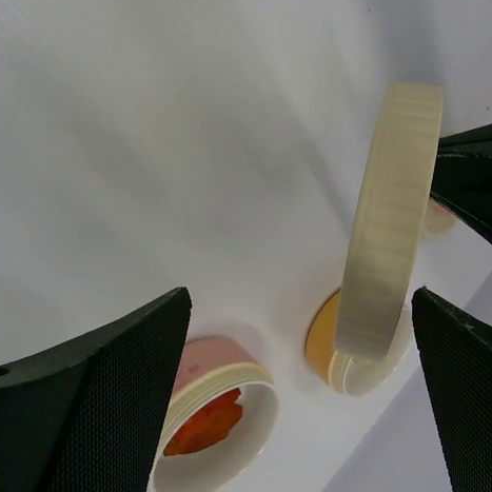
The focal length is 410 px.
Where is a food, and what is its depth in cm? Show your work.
Location: (209, 424)
Endpoints: (165, 455), (240, 405)
Apparent size = sqrt((240 - 165)**2 + (455 - 405)**2) = 90 px
Physical size ~ 6.7 cm
Depth = focal length * physical size / apparent size = 410 * 6.7 / 90 = 30.5 cm
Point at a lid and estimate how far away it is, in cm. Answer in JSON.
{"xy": [392, 219], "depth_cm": 14.4}
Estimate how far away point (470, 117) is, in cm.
43.8
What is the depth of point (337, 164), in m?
0.33
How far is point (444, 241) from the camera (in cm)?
52.4
